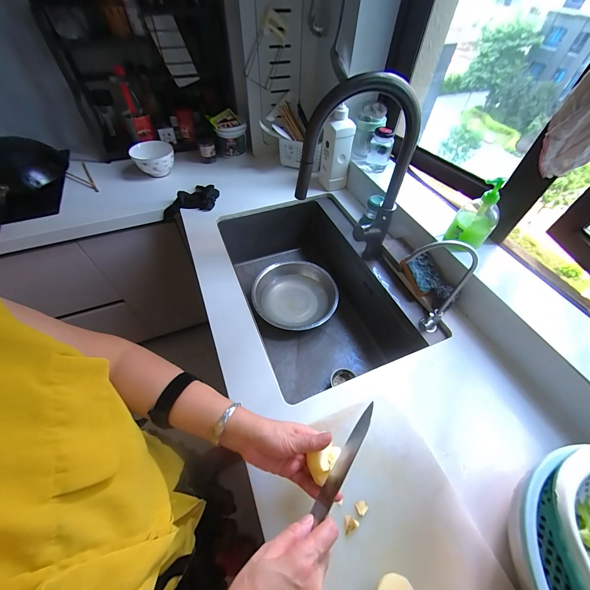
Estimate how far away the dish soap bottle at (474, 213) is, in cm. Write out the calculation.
Edge pixels: (503, 178), (461, 241)
Actual size ≈ 17.2 cm
Size in pixels = √((503 - 461)² + (241 - 178)²) = 76 px
Focal length ≈ 270 px
Depth = focal length · actual size / size in pixels = 270 · 17.2 / 76 = 61.1 cm
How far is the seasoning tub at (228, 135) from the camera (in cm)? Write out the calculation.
Edge pixels: (223, 110), (238, 156)
Actual size ≈ 18.9 cm
Size in pixels = √((238 - 223)² + (156 - 110)²) = 48 px
Depth = focal length · actual size / size in pixels = 270 · 18.9 / 48 = 106.3 cm
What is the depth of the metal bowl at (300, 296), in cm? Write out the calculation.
Edge pixels: (251, 296), (338, 296)
Actual size ≈ 29.6 cm
Size in pixels = 338 - 251 = 87 px
Depth = focal length · actual size / size in pixels = 270 · 29.6 / 87 = 91.9 cm
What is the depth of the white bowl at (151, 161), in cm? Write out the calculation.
Edge pixels: (128, 154), (174, 154)
Actual size ≈ 16.6 cm
Size in pixels = 174 - 128 = 46 px
Depth = focal length · actual size / size in pixels = 270 · 16.6 / 46 = 97.4 cm
